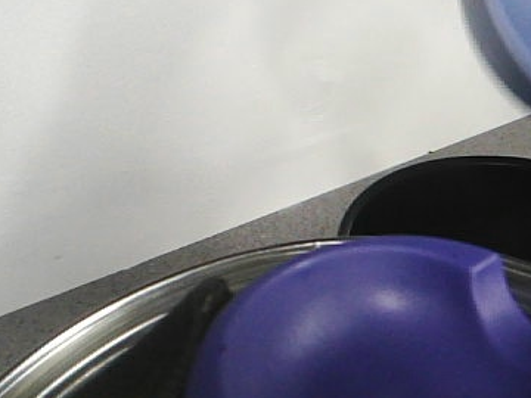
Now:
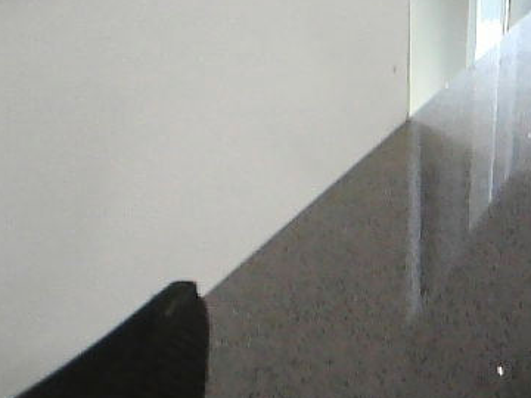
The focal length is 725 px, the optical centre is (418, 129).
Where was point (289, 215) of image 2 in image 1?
[510, 121]
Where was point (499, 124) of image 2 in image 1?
out of view
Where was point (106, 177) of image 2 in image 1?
[409, 42]
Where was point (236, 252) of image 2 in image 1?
[468, 132]
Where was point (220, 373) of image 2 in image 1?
hidden
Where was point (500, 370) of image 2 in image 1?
out of view
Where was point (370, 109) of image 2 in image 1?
out of view
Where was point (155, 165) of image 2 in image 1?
[437, 45]
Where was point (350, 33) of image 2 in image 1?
out of view
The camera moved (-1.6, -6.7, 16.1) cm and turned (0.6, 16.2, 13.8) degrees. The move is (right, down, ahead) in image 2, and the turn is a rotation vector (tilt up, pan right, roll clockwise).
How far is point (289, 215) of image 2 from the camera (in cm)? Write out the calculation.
In image 1: (510, 121)
Lens distortion: small
Corrected for the turn = (510, 121) rotated by (-0.6, -16.2, -13.8) degrees = (302, 132)
Disparity in y = 132 - 215 = -83 px
Pixels from centre = 132 - 129 = 3 px
Depth = (focal length * move down - pixels from centre * move ahead) / disparity = (725 * (-6.7) - 3 * 16.1) / (-83) = (-4857.5 - 48.3) / (-83) = -4905.8 / (-83) = 59.1 cm
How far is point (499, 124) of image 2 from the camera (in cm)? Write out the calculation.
In image 1: out of view, so can't triangulate
Depth by eye: about 77.2 cm
